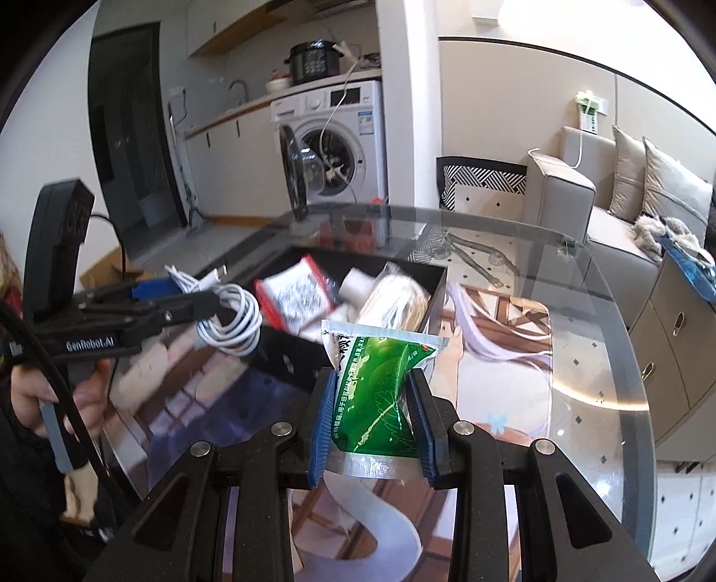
From where this photo was taken, how far away is the surface at <285, 95>? Roughly is fine. Tell me briefly.

106 centimetres, roughly.

distance from the surface at <349, 409> to the surface at <541, 143>? Roughly is fine. Tell me briefly.

Estimated: 167 centimetres.

What depth would a depth sensor at the camera report for the surface at <333, 395>? Roughly is fine. Tell me briefly.

It's about 11 centimetres away.

